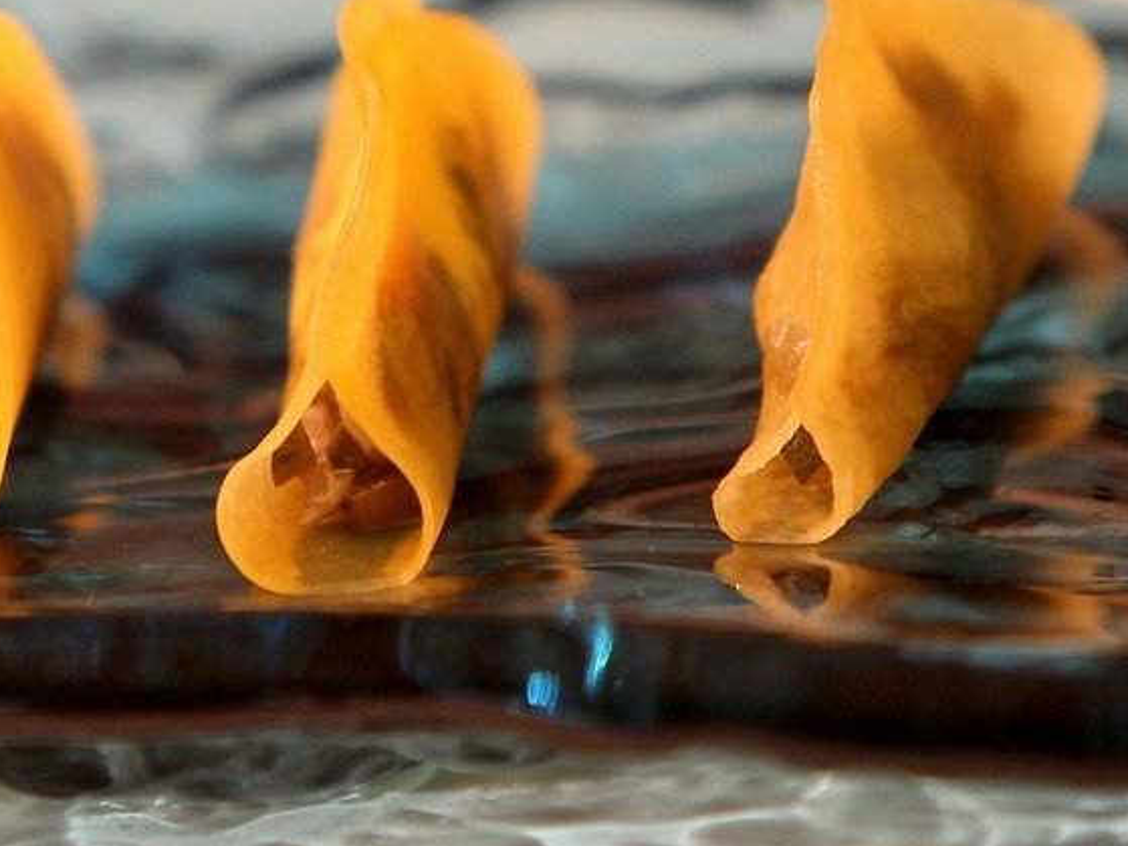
[request] Work out how far the yellow pasta wrapper at (388, 299) is from the camera's viewpoint.
1: 3.0 cm
2: 29.6 cm
3: 13.8 cm
4: 6.4 cm
[reply] 2
